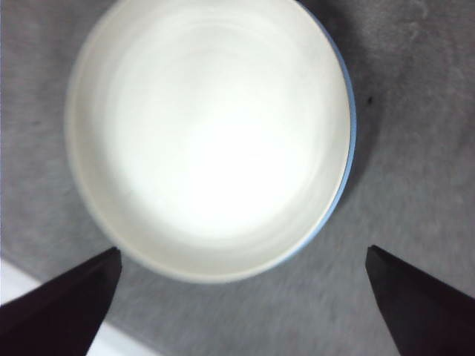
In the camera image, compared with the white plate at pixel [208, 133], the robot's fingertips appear lower.
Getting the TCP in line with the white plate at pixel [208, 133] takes 2.7 centimetres left and 1.2 centimetres up.
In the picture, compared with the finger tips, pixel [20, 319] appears lower.
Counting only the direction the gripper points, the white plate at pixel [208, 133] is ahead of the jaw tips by 14.1 centimetres.
